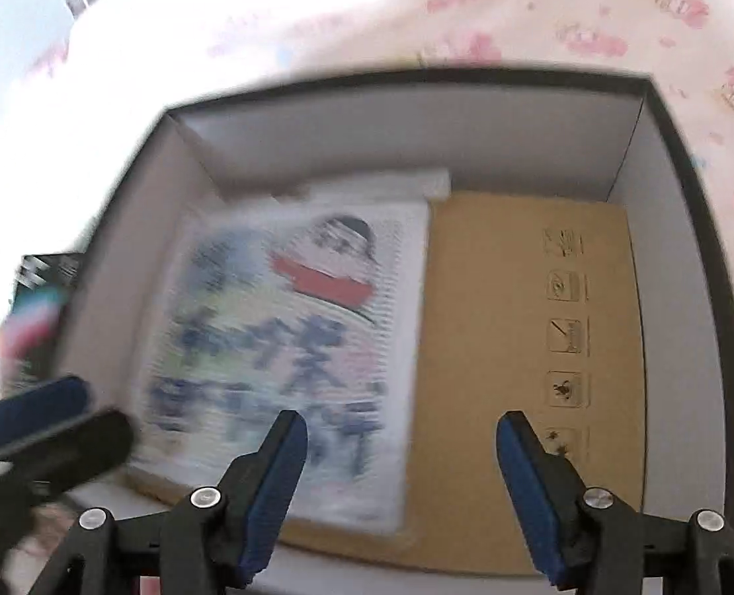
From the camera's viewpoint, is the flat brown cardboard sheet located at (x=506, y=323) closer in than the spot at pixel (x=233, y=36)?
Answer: Yes.
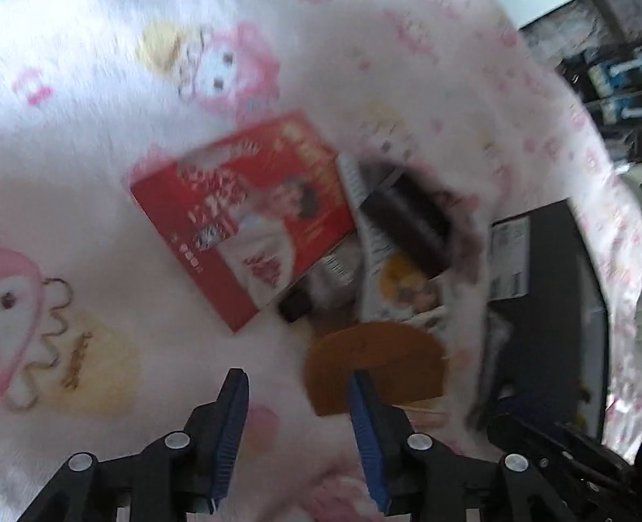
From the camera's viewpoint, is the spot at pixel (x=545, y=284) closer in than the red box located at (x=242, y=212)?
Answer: No.
